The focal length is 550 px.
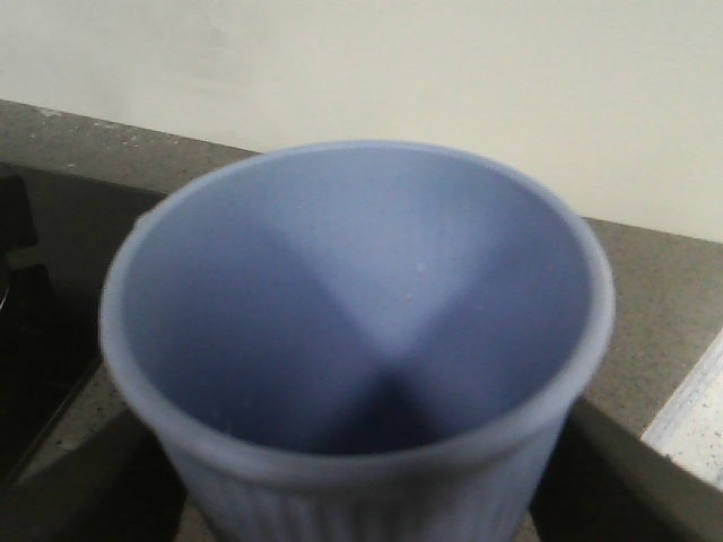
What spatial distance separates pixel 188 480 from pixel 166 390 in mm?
19

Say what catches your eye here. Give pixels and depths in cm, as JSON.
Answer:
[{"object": "pale blue ribbed cup", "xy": [362, 306], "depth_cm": 13.1}]

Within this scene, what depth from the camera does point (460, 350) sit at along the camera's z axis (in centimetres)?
12.5

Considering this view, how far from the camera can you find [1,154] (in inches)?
17.76

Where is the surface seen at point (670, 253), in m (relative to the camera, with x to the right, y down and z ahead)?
(0.265, -0.005, 0.485)

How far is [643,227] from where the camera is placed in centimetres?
51.2

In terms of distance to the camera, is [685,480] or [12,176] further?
[12,176]

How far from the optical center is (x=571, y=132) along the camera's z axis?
0.465m

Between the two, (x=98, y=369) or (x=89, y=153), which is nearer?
(x=98, y=369)

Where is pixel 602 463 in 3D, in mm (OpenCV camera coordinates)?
(34, 29, 80)

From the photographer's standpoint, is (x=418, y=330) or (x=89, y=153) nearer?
(x=418, y=330)

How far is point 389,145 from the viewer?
11.4 cm

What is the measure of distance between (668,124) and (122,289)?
18.74 inches

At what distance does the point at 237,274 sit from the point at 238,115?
1.358 feet

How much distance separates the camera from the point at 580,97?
44.7 cm

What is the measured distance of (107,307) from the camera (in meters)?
0.079

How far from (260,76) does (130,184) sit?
0.140m

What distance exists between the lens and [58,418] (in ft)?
0.904
